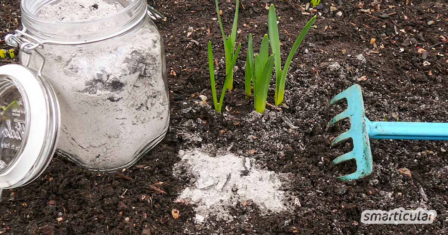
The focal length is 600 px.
At full length, the sprouting bulb plant at pixel (277,53) measures close to 10 cm.
The length of the green leaf at pixel (288,62) is about 10 cm.
Measured along its longest side, the rake head is about 9 cm.
The green leaf at pixel (288,62) appears at a camera distance of 61 cm.
